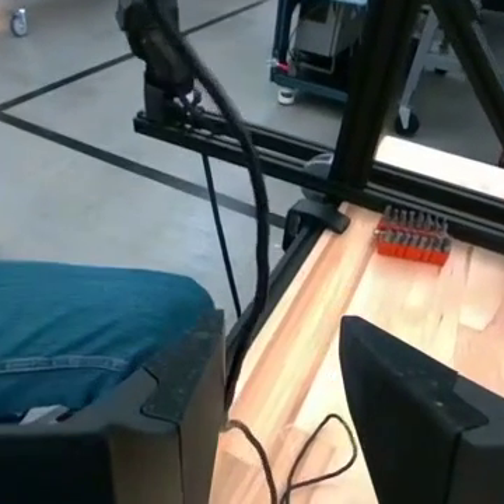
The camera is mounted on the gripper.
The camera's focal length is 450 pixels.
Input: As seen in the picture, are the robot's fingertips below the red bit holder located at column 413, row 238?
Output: Yes.
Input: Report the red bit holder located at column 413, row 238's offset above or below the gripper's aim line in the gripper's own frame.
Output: Go 0.082 m down.
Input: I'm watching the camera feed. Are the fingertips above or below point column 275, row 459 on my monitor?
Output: The fingertips appear above point column 275, row 459 in the image.
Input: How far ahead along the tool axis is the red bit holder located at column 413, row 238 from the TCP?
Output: Estimated 0.313 m.
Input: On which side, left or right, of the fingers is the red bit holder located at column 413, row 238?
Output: Should be right.
